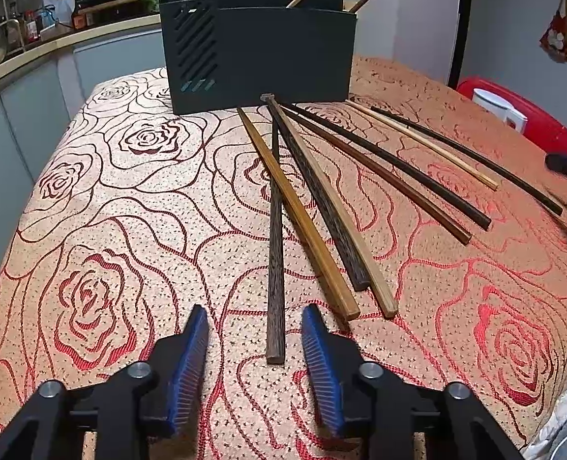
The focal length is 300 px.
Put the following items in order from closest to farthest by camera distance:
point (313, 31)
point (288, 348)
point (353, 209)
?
point (288, 348) → point (353, 209) → point (313, 31)

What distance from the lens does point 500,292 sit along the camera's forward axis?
146mm

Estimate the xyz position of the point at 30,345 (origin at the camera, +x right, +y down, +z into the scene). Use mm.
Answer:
(-124, 57, 103)

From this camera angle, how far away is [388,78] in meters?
0.478

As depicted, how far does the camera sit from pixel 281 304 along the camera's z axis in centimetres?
13.3

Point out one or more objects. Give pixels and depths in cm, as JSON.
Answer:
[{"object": "dark holder", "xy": [260, 57], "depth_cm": 28.2}, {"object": "dark chopstick", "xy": [275, 233], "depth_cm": 16.6}, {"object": "table", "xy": [134, 209], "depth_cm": 18.2}]

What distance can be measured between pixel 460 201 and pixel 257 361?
18.2 cm

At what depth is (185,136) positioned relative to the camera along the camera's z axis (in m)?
0.258

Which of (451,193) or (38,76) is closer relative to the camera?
(451,193)

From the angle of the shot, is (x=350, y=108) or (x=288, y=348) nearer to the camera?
(x=288, y=348)

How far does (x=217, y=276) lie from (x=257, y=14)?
260mm

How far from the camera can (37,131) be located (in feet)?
2.235

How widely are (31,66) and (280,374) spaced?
1.092 metres

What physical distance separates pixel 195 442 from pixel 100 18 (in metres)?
1.491

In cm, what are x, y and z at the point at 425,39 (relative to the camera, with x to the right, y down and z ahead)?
(54.8, -70.7, 87.4)

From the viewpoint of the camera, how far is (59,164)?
228 mm

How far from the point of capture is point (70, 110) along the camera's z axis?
0.928 meters

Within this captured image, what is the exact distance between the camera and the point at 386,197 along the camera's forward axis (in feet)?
0.668
